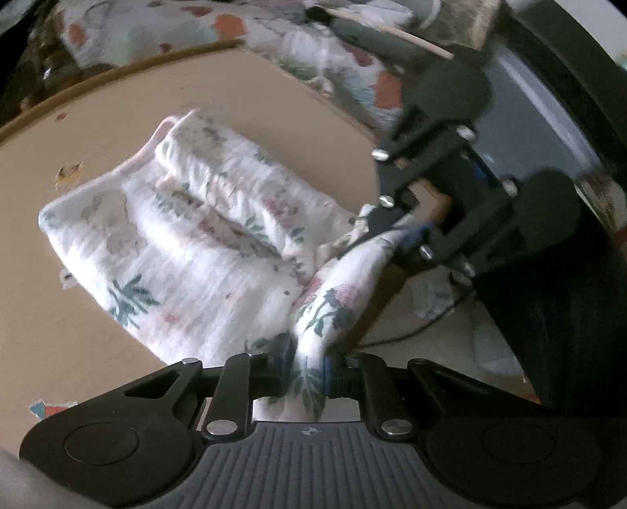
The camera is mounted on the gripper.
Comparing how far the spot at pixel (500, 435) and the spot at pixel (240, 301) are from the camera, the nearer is the spot at pixel (500, 435).
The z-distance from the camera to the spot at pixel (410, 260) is 16.4 cm.
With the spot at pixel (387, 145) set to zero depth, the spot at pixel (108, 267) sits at -2.9 cm.
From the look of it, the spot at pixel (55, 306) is 12.5 cm from the camera.
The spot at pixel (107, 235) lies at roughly 13.2 cm from the camera.
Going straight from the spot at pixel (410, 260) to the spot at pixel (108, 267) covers 16.3 cm.
